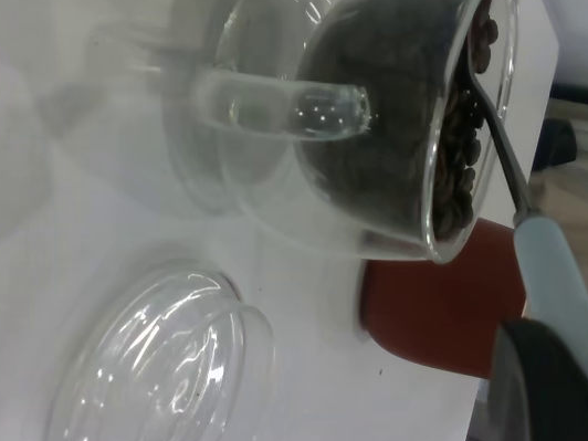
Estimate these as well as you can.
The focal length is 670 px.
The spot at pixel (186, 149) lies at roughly 8.5 in from the camera.
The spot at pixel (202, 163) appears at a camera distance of 8.9 in.
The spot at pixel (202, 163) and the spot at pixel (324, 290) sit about 5.6 in from each other.
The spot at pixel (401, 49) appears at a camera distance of 7.0 in.
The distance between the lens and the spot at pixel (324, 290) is 13.7 in.
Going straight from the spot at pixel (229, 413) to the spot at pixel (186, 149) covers 5.0 in.
